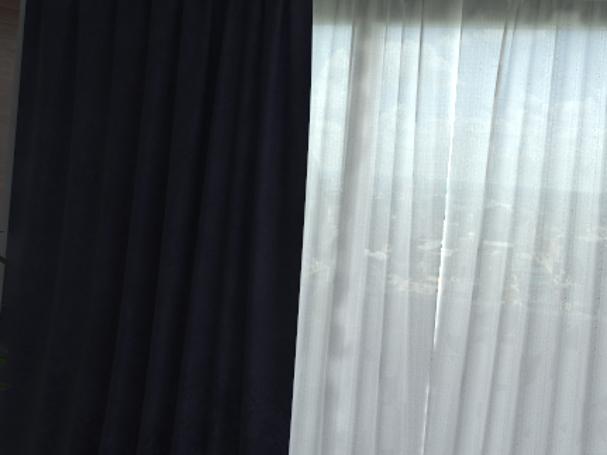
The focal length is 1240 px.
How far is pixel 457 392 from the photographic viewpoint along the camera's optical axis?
4966 mm

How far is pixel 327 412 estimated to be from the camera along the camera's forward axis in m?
5.17

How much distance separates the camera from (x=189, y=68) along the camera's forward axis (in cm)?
547

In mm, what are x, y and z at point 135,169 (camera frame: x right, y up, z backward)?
(-757, 263, -5674)

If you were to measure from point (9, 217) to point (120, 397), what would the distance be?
1063mm

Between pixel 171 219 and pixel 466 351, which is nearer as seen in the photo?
pixel 466 351

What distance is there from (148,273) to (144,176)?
44 centimetres

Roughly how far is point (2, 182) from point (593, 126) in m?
2.20

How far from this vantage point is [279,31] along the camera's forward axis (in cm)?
527

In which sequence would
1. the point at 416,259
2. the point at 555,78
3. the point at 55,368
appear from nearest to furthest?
the point at 555,78 < the point at 416,259 < the point at 55,368

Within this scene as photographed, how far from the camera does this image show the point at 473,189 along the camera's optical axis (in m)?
4.92

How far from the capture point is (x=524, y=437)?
4.77m

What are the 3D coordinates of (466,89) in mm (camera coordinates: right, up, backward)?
(653, 552, -4930)

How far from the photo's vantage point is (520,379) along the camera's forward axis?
477 cm

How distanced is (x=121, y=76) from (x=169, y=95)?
0.81 feet

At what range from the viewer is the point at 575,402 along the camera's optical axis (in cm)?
474

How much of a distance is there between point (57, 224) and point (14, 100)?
628mm

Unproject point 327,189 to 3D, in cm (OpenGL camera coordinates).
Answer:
(10, 16, -525)

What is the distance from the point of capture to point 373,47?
17.0 feet

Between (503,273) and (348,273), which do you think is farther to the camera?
(348,273)

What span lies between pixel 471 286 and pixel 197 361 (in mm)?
1273

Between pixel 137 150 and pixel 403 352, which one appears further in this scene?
pixel 137 150

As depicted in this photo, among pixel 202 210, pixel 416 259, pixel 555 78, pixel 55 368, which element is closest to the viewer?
pixel 555 78
